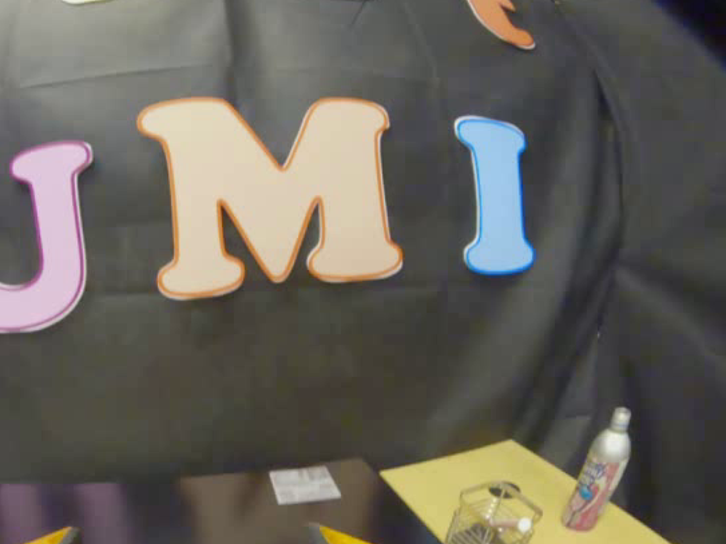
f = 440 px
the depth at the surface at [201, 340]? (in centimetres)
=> ~53.2cm
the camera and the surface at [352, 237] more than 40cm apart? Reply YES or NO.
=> YES
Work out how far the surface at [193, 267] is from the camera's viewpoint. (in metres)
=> ~0.519m
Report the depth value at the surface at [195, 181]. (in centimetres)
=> ~51.3cm
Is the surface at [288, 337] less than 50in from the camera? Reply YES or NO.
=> YES
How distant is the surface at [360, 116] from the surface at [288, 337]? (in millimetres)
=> ~375mm
